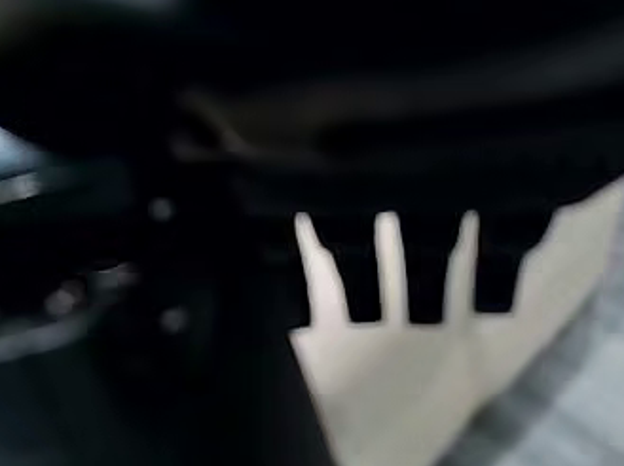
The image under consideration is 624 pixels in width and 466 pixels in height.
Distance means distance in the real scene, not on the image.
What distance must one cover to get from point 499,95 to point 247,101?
0.022 m

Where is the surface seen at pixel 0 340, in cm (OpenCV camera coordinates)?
(-2.4, 0.9, 4.9)

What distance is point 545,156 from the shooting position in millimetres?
55

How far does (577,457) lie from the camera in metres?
0.650

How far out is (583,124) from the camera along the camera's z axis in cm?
5.1

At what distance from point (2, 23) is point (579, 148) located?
0.050m

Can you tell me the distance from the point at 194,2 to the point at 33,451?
0.127ft

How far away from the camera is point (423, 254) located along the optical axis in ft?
0.389

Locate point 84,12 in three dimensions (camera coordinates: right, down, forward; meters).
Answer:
(-0.017, -0.016, 0.050)

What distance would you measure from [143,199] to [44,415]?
21 millimetres

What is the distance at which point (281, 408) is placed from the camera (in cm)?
6.1

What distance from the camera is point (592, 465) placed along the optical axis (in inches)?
25.14

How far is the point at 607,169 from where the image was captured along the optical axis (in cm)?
5.7

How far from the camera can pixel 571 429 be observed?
672mm

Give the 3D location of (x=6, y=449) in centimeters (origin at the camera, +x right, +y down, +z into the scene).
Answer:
(-2.5, 1.9, 5.2)

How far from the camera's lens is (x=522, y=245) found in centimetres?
10.6
